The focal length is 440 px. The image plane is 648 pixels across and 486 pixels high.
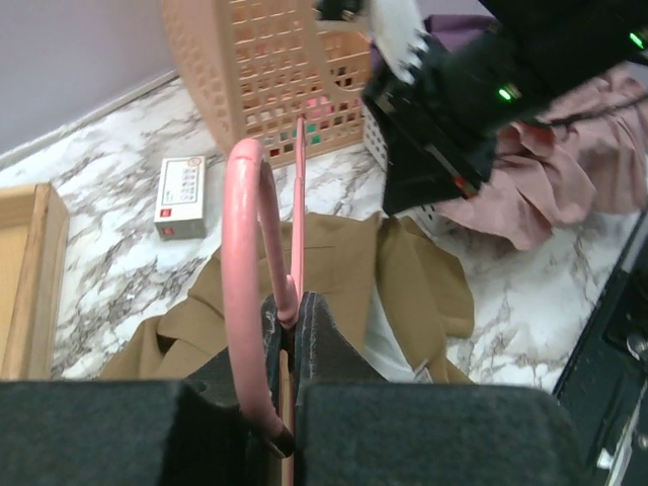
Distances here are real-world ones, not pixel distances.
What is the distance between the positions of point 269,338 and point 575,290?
1.644 ft

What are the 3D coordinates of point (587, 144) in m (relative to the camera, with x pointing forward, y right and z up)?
(0.457, 0.274, 0.103)

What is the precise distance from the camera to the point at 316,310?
12.3cm

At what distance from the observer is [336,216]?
51.4 centimetres

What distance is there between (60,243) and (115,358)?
0.591ft

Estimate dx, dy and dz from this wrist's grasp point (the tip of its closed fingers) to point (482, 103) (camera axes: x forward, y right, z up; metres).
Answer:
(0.098, 0.098, 0.099)

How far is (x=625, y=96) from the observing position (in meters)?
0.530

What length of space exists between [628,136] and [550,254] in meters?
0.152

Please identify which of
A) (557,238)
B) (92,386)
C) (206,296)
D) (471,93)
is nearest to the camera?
(92,386)

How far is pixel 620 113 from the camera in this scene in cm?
48.2

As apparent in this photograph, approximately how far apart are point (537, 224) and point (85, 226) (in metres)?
0.527

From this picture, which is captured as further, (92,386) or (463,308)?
(463,308)

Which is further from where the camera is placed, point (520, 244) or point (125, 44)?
point (125, 44)

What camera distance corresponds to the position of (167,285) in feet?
1.592

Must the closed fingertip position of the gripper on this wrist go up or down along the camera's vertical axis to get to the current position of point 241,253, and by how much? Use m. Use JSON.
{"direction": "up", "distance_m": 0.019}

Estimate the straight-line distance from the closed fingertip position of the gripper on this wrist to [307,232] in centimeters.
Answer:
34.0

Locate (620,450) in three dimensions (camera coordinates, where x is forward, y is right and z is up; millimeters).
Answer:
(390, 266, -186)

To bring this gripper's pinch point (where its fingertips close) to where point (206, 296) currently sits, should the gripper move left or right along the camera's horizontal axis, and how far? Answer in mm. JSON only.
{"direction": "left", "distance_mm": 103}

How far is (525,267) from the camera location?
51.7 centimetres

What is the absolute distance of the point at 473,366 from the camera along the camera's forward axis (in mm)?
438

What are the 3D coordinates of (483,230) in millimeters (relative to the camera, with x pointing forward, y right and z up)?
(445, 161, 13)

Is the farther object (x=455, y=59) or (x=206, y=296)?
(x=206, y=296)

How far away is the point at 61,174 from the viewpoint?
592mm

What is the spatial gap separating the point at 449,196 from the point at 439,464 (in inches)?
11.91

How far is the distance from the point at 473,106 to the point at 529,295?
1.035 feet

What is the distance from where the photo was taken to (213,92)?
1.809 ft

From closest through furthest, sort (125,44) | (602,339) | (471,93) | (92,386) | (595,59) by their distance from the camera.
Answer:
1. (92,386)
2. (595,59)
3. (471,93)
4. (602,339)
5. (125,44)
